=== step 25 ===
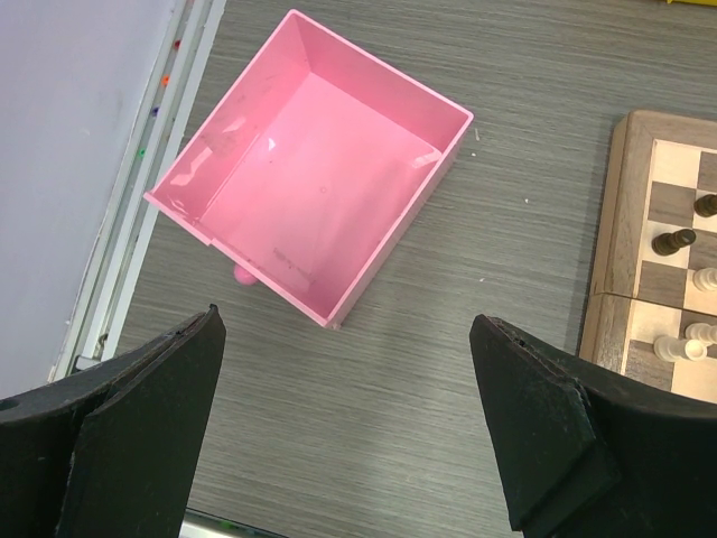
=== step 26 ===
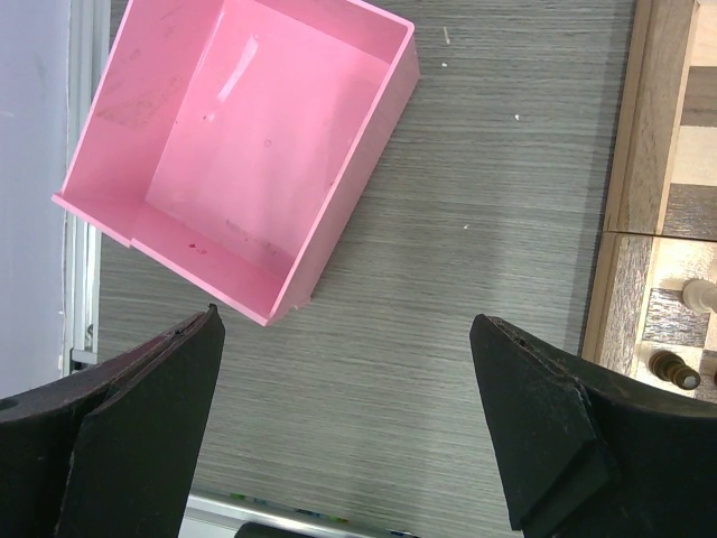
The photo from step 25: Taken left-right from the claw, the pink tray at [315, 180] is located 3.0 centimetres left.
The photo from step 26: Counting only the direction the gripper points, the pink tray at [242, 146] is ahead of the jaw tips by 17.7 centimetres.
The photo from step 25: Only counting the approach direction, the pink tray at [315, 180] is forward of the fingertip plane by 20.1 centimetres.
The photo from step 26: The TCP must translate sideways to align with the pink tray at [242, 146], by 7.5 centimetres left.
